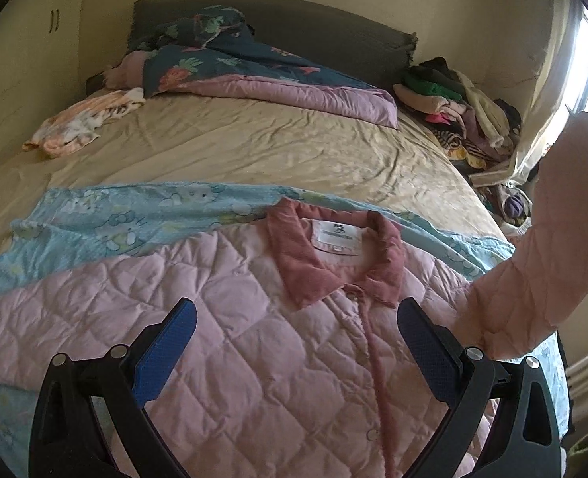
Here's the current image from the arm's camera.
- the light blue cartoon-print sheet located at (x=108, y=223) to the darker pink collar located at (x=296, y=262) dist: 33.5 cm.
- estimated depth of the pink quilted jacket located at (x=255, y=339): 26.5 cm.
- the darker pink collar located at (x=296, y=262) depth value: 33.8 cm.
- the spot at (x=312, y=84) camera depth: 92.5 cm.
